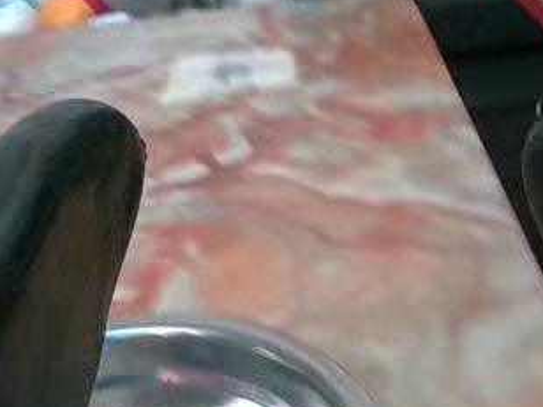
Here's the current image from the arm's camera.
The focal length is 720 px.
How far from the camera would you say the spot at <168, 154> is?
0.434 m

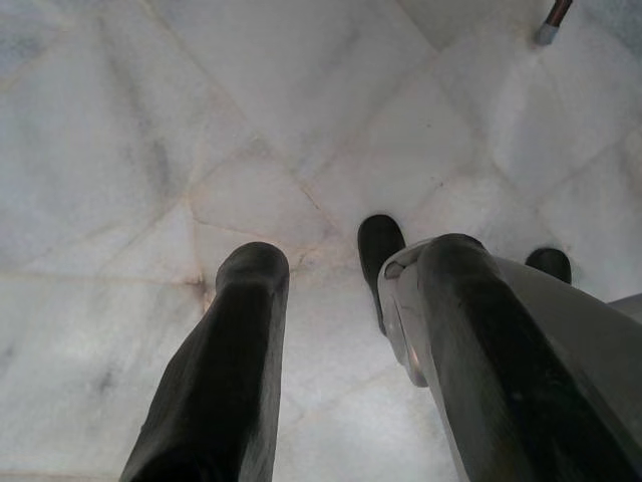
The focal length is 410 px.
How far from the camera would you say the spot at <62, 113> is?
0.593 m

